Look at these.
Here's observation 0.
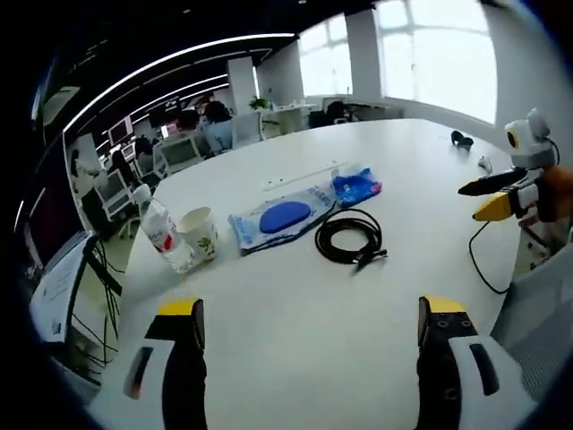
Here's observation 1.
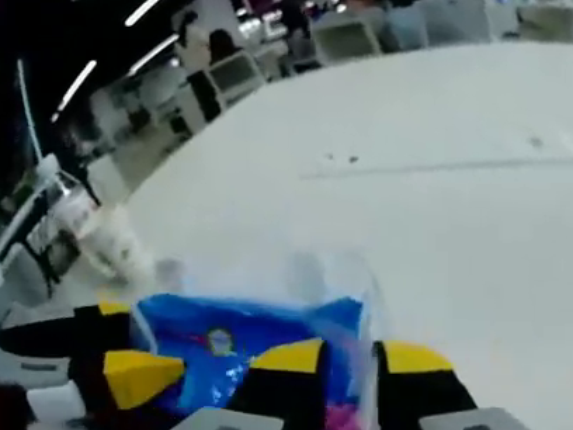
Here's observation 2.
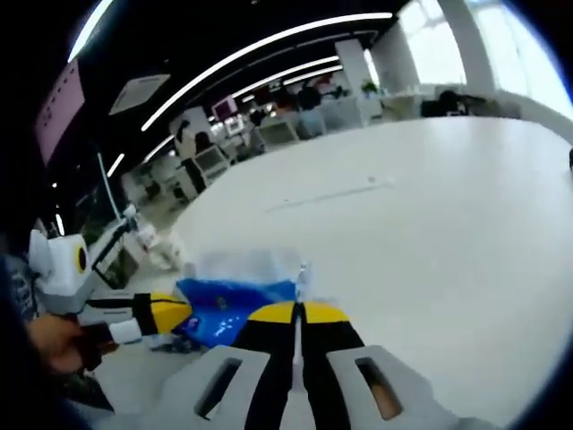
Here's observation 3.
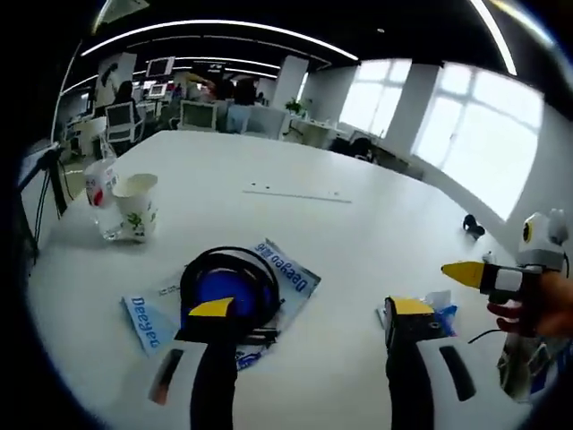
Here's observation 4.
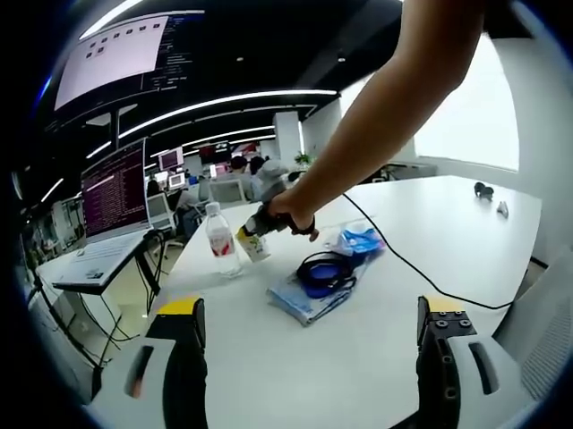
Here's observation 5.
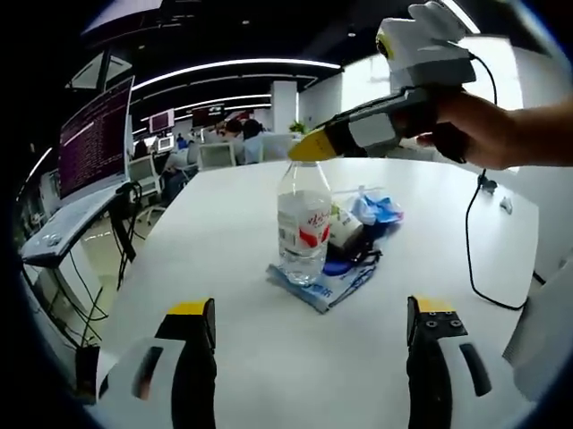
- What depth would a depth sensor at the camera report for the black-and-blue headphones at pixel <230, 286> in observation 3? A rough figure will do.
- The black-and-blue headphones at pixel <230, 286> in observation 3 sits about 19 centimeters away.
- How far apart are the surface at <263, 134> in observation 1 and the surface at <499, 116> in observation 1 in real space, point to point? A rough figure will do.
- I'd say 38 centimeters.
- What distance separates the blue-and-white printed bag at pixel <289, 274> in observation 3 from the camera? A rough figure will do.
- Estimated at 23 centimeters.
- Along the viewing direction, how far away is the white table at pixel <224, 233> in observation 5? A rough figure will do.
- Looks like 37 centimeters.
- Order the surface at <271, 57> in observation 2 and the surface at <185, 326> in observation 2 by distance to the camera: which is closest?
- The surface at <185, 326> in observation 2 is nearer the lens.
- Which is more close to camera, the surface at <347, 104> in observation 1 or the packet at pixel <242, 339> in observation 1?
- The packet at pixel <242, 339> in observation 1, I think.
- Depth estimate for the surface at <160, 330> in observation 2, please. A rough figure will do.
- That's 12 centimeters.
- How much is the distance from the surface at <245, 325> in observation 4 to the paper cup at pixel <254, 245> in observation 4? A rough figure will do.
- Close to 20 centimeters.
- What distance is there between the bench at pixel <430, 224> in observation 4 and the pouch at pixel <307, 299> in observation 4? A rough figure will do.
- It's about 51 centimeters.
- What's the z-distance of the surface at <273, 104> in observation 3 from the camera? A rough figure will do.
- I'd say 467 centimeters.
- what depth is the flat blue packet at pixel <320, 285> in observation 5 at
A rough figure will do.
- The flat blue packet at pixel <320, 285> in observation 5 sits about 24 centimeters away.
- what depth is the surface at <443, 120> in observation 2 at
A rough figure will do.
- 60 centimeters from the camera.
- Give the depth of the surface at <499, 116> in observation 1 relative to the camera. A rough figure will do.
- 27 centimeters.
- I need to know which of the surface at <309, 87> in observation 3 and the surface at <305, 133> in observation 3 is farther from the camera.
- The surface at <309, 87> in observation 3, it's more distant.
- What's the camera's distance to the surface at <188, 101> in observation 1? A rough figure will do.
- 386 centimeters from the camera.
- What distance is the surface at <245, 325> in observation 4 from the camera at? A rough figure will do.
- Close to 27 centimeters.
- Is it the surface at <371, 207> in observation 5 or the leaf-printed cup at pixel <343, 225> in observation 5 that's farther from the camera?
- The surface at <371, 207> in observation 5.
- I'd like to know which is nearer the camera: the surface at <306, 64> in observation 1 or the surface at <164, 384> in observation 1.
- The surface at <164, 384> in observation 1, I think.
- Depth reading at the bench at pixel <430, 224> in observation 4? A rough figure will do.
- 56 centimeters.
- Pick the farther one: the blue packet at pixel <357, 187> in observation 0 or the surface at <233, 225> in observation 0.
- It's the blue packet at pixel <357, 187> in observation 0.
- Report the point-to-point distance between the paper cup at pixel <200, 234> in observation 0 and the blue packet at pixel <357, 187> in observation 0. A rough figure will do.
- Roughly 36 centimeters.
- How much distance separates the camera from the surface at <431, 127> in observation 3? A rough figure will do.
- That's 204 centimeters.
